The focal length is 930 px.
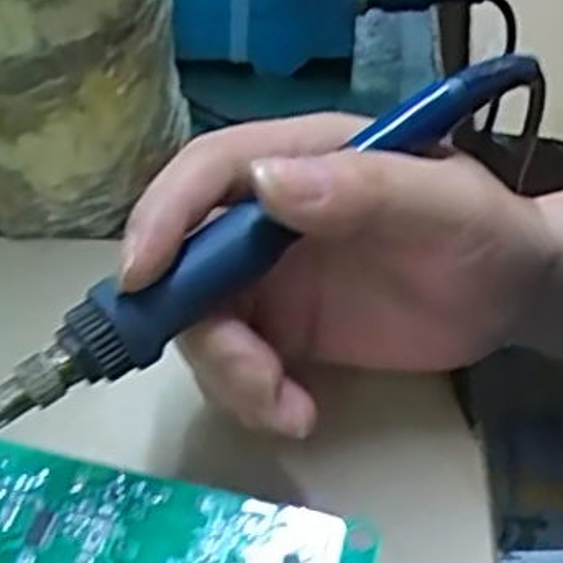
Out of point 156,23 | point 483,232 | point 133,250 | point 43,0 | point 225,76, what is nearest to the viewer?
point 133,250

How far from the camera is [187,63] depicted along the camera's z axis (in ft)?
1.367

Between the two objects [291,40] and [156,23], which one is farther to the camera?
[291,40]

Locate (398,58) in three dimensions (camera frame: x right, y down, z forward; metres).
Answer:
(0.054, -0.103, 0.450)

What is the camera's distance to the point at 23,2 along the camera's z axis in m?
0.283

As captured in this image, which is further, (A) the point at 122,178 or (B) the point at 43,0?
(A) the point at 122,178

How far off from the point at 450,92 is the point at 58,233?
0.529ft

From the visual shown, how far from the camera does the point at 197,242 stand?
0.226m

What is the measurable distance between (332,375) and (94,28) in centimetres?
13.3

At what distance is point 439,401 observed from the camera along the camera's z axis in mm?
297

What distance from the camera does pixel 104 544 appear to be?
224mm

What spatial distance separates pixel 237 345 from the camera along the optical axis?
9.06 inches

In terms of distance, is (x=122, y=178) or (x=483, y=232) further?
(x=122, y=178)

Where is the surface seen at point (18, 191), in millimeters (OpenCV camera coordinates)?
(-94, -32, 333)

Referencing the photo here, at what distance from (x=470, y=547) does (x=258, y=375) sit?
8.4 centimetres

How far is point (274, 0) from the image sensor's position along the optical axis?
417 mm

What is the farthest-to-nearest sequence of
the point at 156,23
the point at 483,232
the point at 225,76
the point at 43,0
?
the point at 225,76 > the point at 156,23 > the point at 43,0 > the point at 483,232

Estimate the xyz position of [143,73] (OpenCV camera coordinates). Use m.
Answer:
(-0.048, -0.071, 0.327)

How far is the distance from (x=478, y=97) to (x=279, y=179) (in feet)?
0.230

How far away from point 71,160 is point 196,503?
0.480 ft

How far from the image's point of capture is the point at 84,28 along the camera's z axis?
0.298 m

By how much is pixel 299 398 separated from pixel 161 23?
0.518 feet

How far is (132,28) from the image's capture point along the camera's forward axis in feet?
1.029
